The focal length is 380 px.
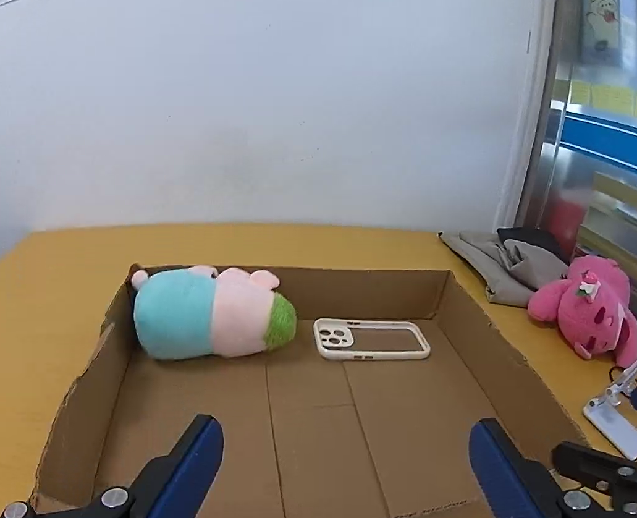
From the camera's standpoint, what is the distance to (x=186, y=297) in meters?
0.376

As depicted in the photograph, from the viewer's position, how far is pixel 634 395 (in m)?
0.180

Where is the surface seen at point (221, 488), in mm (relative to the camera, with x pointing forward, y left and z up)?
(267, 84, -186)

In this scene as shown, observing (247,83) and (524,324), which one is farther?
(247,83)

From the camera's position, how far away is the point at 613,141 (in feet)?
2.358

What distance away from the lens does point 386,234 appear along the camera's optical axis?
939 millimetres

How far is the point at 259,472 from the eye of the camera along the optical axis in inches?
11.32

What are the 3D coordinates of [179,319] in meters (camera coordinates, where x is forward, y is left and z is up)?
(0.362, 0.140, -0.058)

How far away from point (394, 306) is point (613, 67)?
0.900m

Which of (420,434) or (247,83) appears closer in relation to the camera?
(420,434)

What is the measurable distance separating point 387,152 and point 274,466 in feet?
2.586

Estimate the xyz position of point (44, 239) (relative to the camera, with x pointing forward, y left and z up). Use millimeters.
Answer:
(751, 664, 74)

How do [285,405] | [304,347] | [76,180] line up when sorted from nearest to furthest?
[285,405] < [304,347] < [76,180]

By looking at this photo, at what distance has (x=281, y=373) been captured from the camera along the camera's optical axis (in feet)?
1.362

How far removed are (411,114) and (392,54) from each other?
0.161m

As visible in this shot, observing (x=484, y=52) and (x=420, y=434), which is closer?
(x=420, y=434)

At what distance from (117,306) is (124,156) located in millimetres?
566

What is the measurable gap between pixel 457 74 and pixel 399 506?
94.6cm

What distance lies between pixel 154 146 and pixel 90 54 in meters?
0.298

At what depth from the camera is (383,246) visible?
0.855 meters

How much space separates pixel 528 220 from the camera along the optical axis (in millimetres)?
1015

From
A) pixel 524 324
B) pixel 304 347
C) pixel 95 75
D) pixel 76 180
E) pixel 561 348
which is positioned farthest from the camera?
pixel 76 180

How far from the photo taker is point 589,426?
1.177 feet
